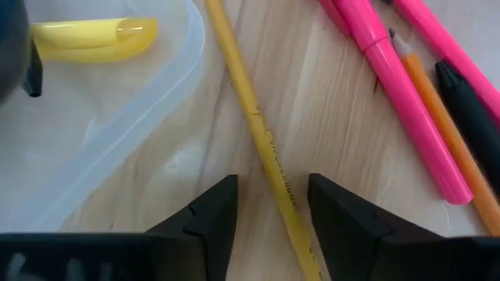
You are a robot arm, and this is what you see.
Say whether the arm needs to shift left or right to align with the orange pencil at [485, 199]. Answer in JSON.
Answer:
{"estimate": "right"}
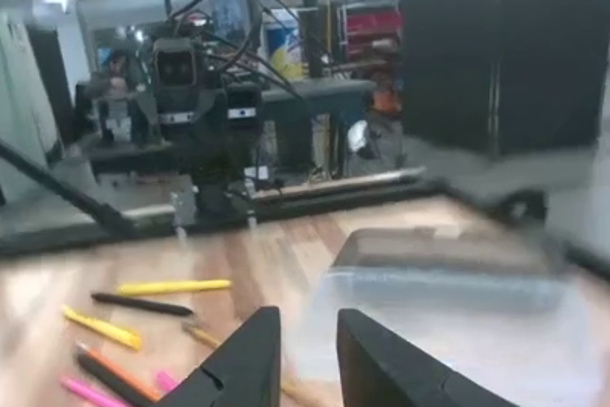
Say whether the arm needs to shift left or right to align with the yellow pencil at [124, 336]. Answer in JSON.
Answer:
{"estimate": "left"}
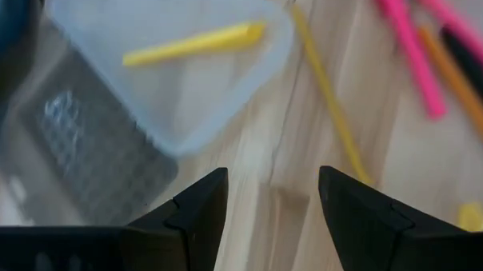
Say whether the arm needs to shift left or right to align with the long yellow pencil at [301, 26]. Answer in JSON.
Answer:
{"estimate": "right"}
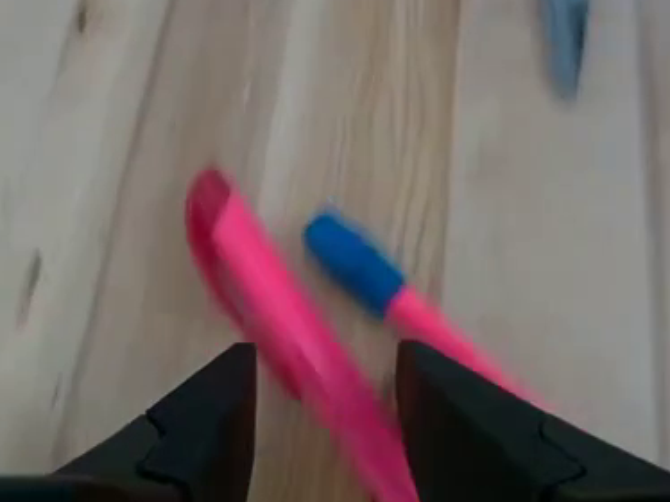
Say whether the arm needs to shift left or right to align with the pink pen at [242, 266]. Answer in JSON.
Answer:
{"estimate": "left"}
